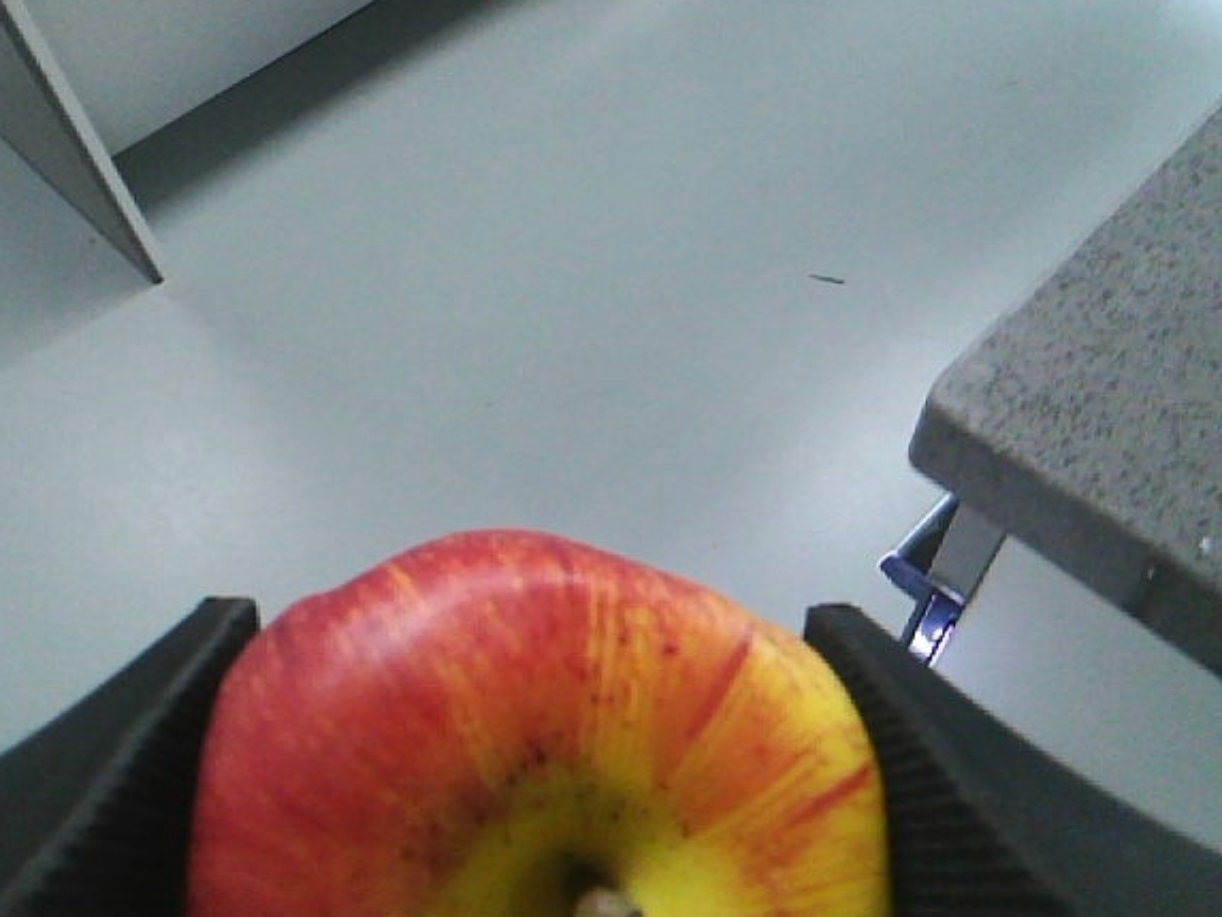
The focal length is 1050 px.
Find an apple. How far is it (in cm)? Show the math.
Pixel: (519, 745)
Edge pixels: (205, 745), (869, 745)
Size in pixels = 869 − 205 = 664 px
Actual size ≈ 5.8 cm
Depth = focal length × actual size / size in pixels = 1050 × 5.8 / 664 = 9.2 cm
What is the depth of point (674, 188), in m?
1.55
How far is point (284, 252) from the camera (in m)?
1.57
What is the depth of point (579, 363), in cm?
137.4
